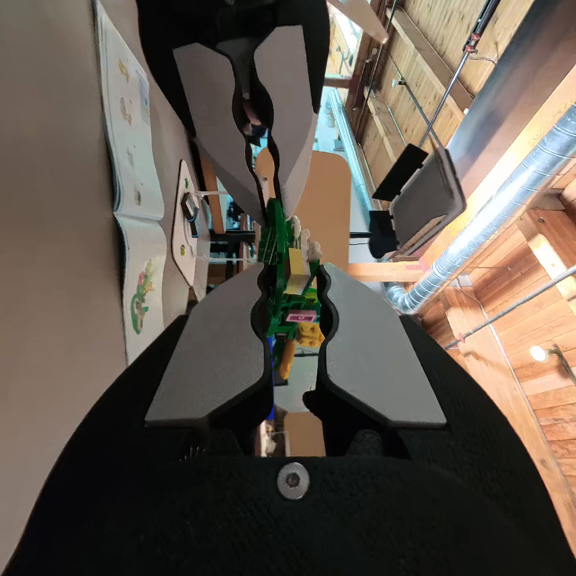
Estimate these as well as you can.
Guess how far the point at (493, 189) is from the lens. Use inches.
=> 93.0 inches
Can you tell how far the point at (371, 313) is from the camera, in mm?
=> 94 millimeters
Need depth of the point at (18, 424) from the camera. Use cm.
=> 18.1 centimeters
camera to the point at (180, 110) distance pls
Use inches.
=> 5.6 inches
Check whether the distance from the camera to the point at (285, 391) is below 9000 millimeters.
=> yes
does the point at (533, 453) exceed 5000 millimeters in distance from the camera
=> no
